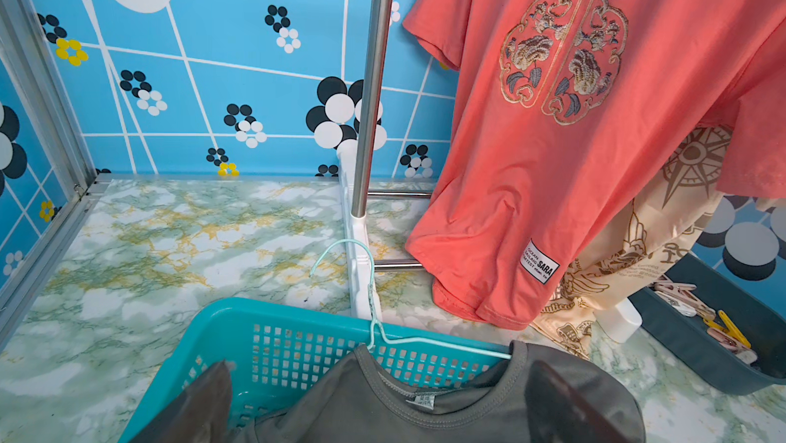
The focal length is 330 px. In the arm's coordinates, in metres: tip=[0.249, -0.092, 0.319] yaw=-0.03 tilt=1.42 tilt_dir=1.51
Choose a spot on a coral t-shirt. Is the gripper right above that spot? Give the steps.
Coral t-shirt: at (620, 27)
Where the gripper would land: below the picture
Error right in the picture ≈ 0.251 m
Error up in the picture ≈ 0.326 m
Picture right, in the arm's axes = (cos(yaw), sin(yaw)) = (cos(-0.03), sin(-0.03)) = (1.000, -0.030)
Picture up, in the arm's axes = (-sin(yaw), cos(yaw)) = (0.030, 1.000)
Move = error right · picture right + error up · picture up = 0.251 · (1.000, -0.030) + 0.326 · (0.030, 1.000) = (0.261, 0.318) m
Goal = tip + move = (0.249, -0.092) + (0.261, 0.318) = (0.510, 0.226) m
Distance to move = √(0.261² + 0.318²) = 0.411 m
Lined up (within 0.02 m)? 0.411 ≥ 0.02, so no
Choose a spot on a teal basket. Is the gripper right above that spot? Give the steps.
Teal basket: at (281, 345)
Where the gripper would land: below the picture
Error right in the picture ≈ -0.052 m
Error up in the picture ≈ 0.143 m
Picture right, in the arm's axes = (cos(yaw), sin(yaw)) = (cos(-0.03), sin(-0.03)) = (1.000, -0.030)
Picture up, in the arm's axes = (-sin(yaw), cos(yaw)) = (0.030, 1.000)
Move = error right · picture right + error up · picture up = -0.052 · (1.000, -0.030) + 0.143 · (0.030, 1.000) = (-0.048, 0.145) m
Goal = tip + move = (0.249, -0.092) + (-0.048, 0.145) = (0.201, 0.053) m
Distance to move = √((-0.048)² + 0.145²) = 0.153 m
Lined up (within 0.02 m)? 0.153 ≥ 0.02, so no
